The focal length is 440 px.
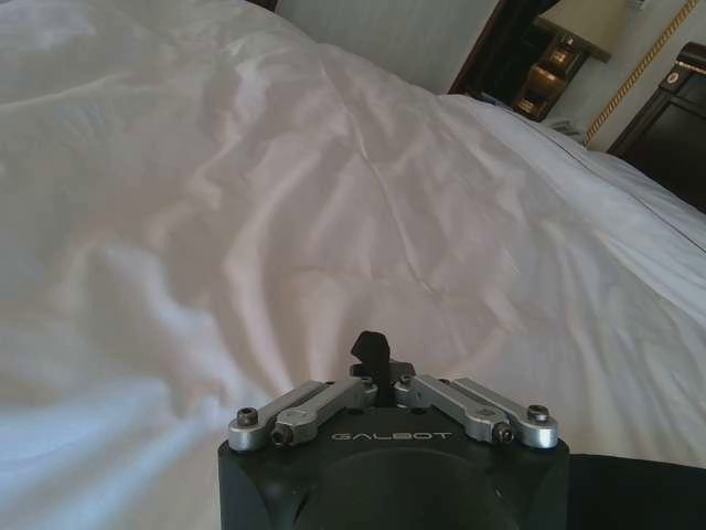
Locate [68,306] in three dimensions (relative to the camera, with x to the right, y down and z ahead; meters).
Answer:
(-0.156, 0.019, 0.236)

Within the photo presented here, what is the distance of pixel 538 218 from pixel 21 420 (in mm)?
803

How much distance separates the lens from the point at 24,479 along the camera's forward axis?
176mm

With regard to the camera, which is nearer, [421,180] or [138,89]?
[138,89]

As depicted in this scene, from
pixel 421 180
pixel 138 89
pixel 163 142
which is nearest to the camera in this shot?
pixel 163 142

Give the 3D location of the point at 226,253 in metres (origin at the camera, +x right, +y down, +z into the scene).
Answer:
(-0.102, -0.014, 0.345)

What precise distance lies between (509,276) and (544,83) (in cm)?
220.1

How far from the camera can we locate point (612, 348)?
0.533 metres

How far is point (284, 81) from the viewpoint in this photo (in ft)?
2.445

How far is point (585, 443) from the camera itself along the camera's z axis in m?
0.363

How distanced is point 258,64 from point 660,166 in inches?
75.48

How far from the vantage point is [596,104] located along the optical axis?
90.63 inches

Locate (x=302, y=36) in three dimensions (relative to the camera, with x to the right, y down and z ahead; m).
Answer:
(-0.143, -0.639, 1.182)

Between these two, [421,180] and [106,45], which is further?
[421,180]

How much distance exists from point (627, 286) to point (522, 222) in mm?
208

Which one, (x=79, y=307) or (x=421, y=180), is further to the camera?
(x=421, y=180)

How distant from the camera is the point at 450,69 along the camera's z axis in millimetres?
3515

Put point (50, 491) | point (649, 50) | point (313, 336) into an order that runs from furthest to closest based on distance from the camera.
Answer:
point (649, 50)
point (313, 336)
point (50, 491)

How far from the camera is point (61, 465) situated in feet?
0.611

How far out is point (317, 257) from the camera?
0.391m

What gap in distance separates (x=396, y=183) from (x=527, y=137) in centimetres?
87.6

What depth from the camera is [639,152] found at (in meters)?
2.014

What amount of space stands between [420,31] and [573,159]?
8.535 ft
